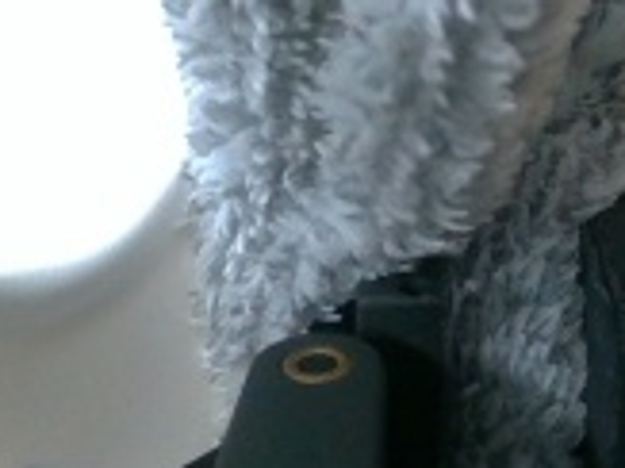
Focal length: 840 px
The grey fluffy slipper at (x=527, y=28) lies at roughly 7.1 cm from the camera.
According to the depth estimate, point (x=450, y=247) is 8.4 cm from the camera.
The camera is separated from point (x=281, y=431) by 6.6 cm.
